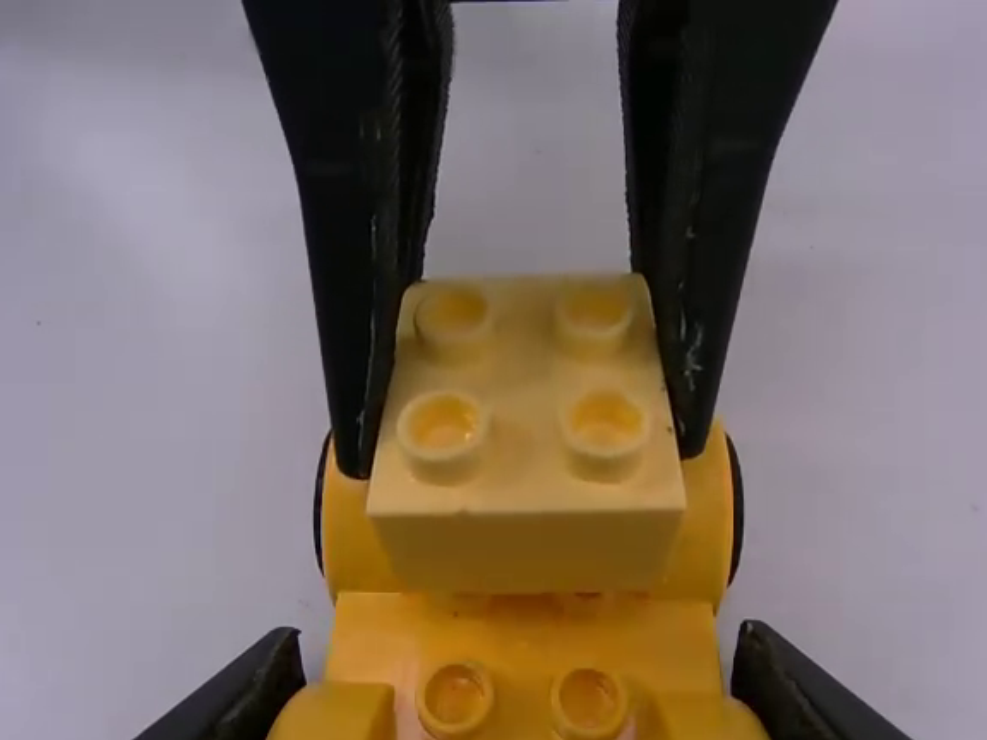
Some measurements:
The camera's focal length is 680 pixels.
**Question:** For a straight-on approach to the yellow block at (x=526, y=478), what lateral and vertical repositioning does the gripper need first? Give it in metres. A rough figure will do.
**Answer:** Right 0.00 m; up 0.04 m.

